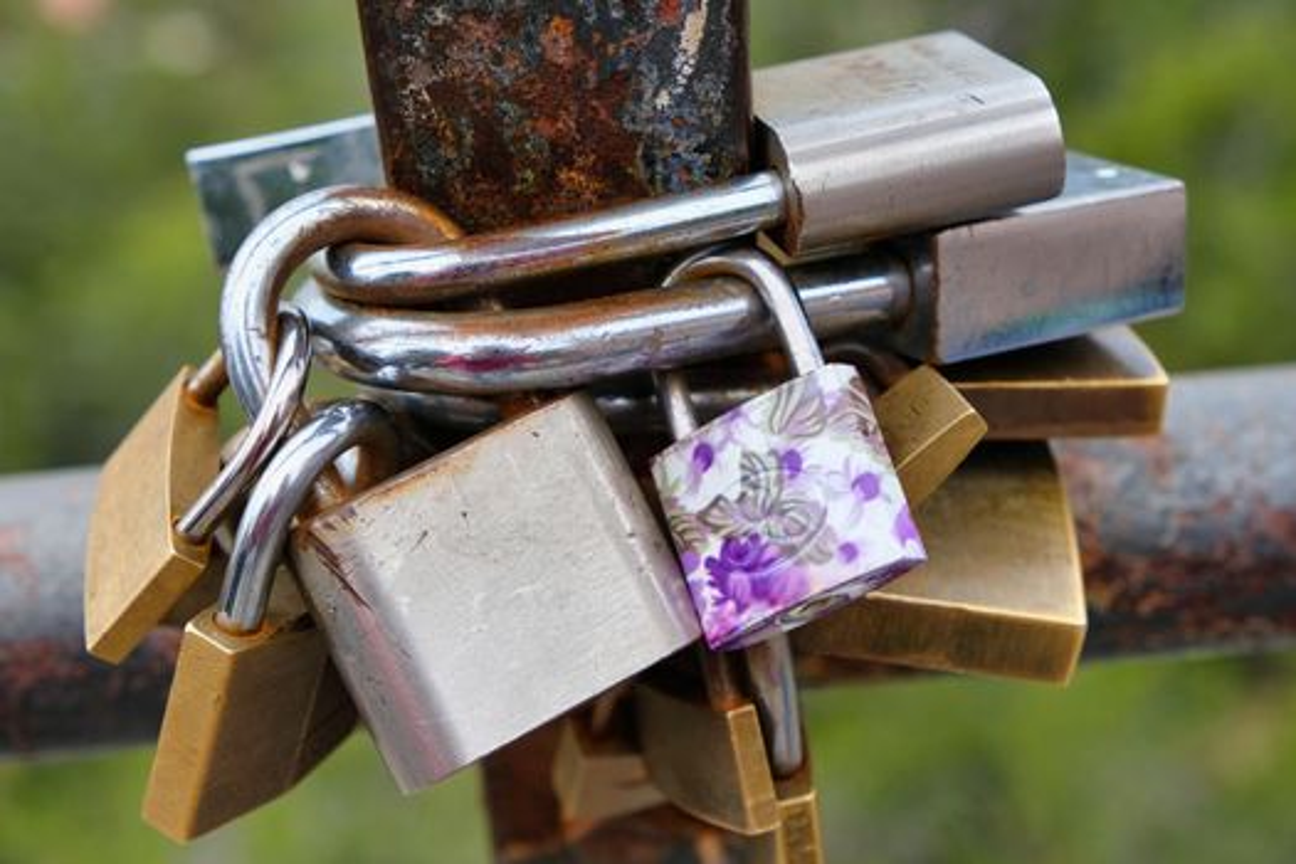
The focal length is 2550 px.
From the camera, how far is the curved metal shackle at <591, 332> (millimeters)? Use a full sentence. From the viewpoint of this photo, the curved metal shackle at <591, 332> is 353mm away.
What is the depth value of the floral purple padlock at <781, 487> (millimeters)? Use a full sentence. The camera sees the floral purple padlock at <781, 487> at a depth of 350mm.
At what distance from the camera does the gold colored lock at <257, 657> appear (millimeters)? Use a full sentence. The photo places the gold colored lock at <257, 657> at a depth of 358mm.
I'd like the distance from the camera to point <652, 413>. (in millimeters) Use a full sentence. From the lens, point <652, 413> is about 376mm away.
How far back from the lens is the chrome lock body at <492, 588> (millimeters)? Use a full sentence. The depth of the chrome lock body at <492, 588> is 347mm.
Is the silver padlock at <810, 181> nearer the camera than point <1277, 536>, or is it the reverse? Use a full sentence. Comparing the silver padlock at <810, 181> with point <1277, 536>, the nearer to the camera is the silver padlock at <810, 181>.
Length of the straight line joining the floral purple padlock at <781, 487> and the silver padlock at <810, 181> (millimeters)? Use a full sentence. Going straight from the floral purple padlock at <781, 487> to the silver padlock at <810, 181> covers 45mm.
